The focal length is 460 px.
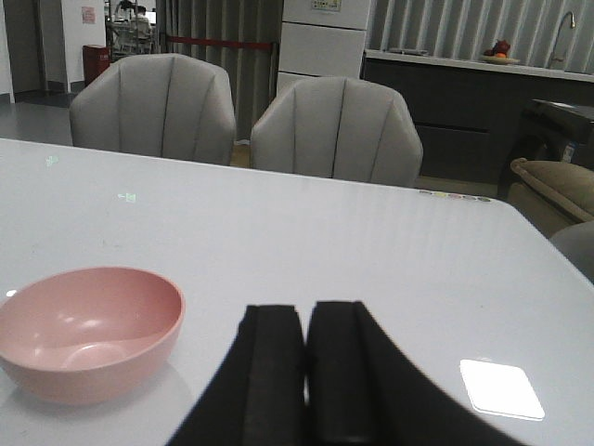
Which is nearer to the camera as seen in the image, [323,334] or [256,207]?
[323,334]

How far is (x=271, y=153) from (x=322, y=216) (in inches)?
22.44

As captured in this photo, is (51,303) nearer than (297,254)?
Yes

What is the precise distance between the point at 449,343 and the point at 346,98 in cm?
97.5

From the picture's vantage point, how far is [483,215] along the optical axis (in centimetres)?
80.3

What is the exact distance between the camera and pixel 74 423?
31.6cm

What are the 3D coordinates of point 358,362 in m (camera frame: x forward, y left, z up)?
(0.092, -0.013, -0.030)

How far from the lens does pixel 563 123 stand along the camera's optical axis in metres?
1.681

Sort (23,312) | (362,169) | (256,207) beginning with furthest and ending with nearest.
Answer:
(362,169) > (256,207) > (23,312)

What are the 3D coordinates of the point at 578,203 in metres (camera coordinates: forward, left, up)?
(1.251, -0.771, 0.025)

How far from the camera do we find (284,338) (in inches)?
3.80

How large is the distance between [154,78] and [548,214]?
1231 mm

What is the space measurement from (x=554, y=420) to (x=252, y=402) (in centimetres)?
38.1

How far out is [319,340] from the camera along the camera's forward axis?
3.87 inches

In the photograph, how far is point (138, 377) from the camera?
31.7cm

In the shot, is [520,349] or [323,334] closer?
[323,334]

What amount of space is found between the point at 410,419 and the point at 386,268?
1.715ft

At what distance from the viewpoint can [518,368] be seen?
42.3cm

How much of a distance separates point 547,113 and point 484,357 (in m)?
1.682

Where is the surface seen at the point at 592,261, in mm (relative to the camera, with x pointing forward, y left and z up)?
(659, -426, -71)

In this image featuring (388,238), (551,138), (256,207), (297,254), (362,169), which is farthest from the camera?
(551,138)

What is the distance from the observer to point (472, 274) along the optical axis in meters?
0.589

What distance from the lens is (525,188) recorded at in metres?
1.498
